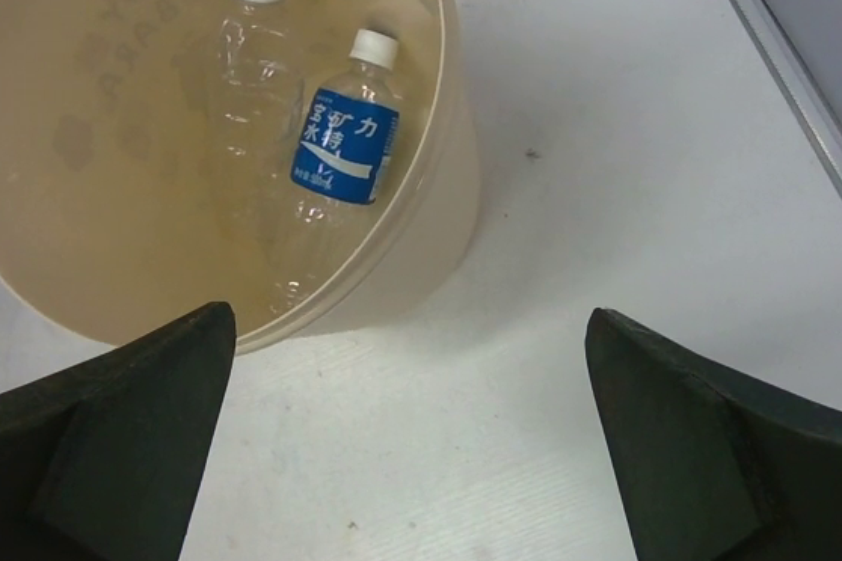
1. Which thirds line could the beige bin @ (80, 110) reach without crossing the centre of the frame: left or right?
left
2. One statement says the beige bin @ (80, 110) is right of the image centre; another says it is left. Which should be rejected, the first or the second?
the first
